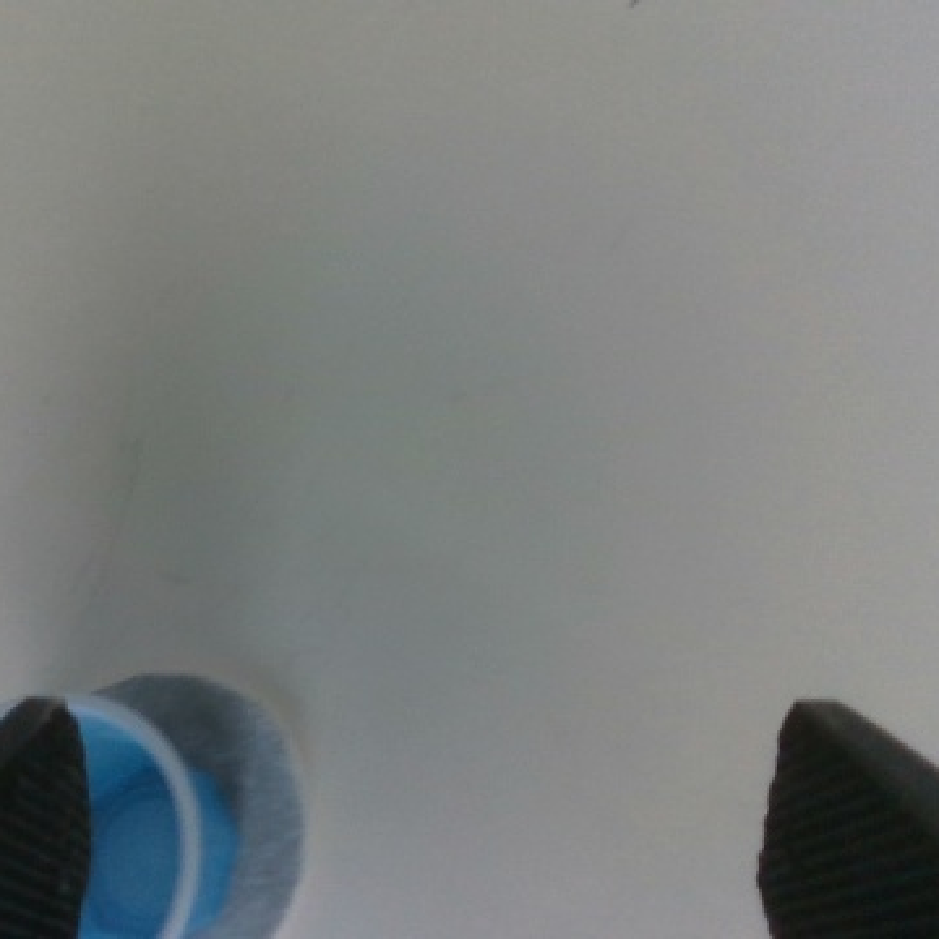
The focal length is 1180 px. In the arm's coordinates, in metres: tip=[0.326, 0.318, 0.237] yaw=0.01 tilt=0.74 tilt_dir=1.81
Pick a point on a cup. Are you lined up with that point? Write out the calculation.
Cup: pixel (134, 802)
Going straight down, the gripper lands at: (552, 869)
Gap right in the picture: about -0.112 m
Gap up in the picture: about 0.017 m
Picture right, in the arm's axes = (cos(yaw), sin(yaw)) = (cos(0.01), sin(0.01)) = (1.000, 0.010)
Picture up, in the arm's axes = (-sin(yaw), cos(yaw)) = (-0.010, 1.000)
Move = gap right * picture right + gap up * picture up = -0.112 * (1.000, 0.010) + 0.017 * (-0.010, 1.000) = (-0.112, 0.016) m
Target = tip + move = (0.326, 0.318) + (-0.112, 0.016) = (0.214, 0.334) m
Distance to move = sqrt((-0.112)^2 + 0.016^2) = 0.113 m
Lined up (within 0.02 m)? 0.113 >= 0.02, so no
